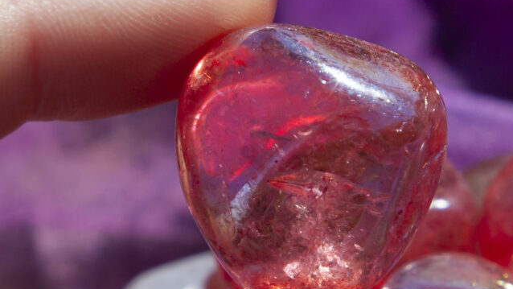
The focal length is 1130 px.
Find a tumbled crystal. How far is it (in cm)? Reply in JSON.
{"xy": [307, 158], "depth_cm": 10.3}
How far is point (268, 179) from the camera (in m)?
0.103
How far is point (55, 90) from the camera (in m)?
0.120
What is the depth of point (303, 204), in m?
0.104
